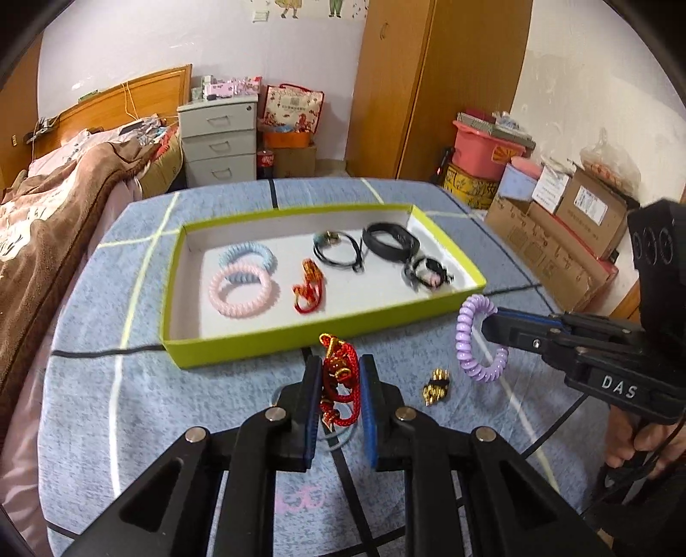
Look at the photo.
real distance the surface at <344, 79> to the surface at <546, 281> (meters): 1.64
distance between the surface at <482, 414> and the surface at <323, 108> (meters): 1.83
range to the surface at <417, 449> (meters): 0.06
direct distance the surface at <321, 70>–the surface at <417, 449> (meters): 1.86
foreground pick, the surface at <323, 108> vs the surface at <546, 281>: surface at <546, 281>
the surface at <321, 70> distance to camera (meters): 1.21
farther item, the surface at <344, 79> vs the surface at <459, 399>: surface at <344, 79>
